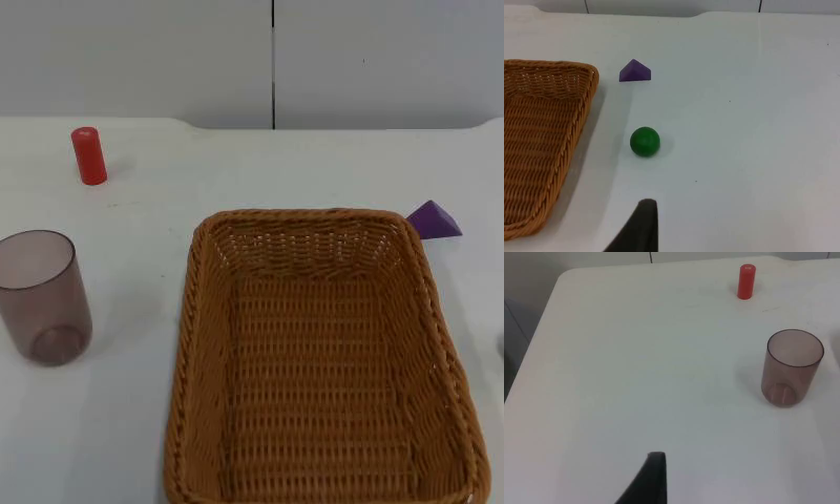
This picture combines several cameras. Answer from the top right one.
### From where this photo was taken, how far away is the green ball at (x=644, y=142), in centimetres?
The green ball at (x=644, y=142) sits about 44.7cm away.

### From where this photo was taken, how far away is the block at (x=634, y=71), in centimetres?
The block at (x=634, y=71) sits about 57.3cm away.

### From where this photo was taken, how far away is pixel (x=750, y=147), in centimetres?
Pixel (x=750, y=147) sits about 47.6cm away.

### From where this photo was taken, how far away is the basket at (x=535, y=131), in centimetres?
The basket at (x=535, y=131) sits about 50.7cm away.

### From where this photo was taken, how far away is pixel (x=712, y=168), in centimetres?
Pixel (x=712, y=168) sits about 45.4cm away.

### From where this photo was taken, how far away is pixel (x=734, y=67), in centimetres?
Pixel (x=734, y=67) sits about 60.5cm away.

